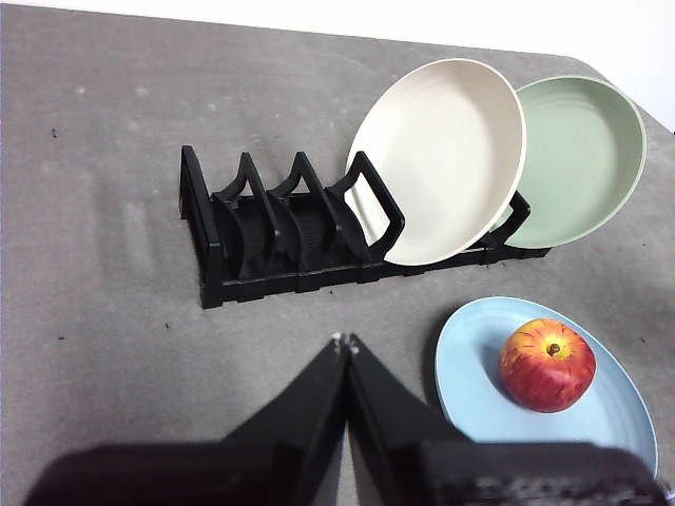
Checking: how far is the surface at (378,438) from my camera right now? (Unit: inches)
3.2 in
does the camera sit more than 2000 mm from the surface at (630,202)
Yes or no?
no
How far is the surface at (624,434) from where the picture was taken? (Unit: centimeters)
41.5 cm
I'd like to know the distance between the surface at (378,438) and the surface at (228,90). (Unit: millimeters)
635 mm
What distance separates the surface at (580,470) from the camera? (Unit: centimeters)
5.3 cm
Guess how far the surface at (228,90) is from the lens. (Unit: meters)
0.642 m
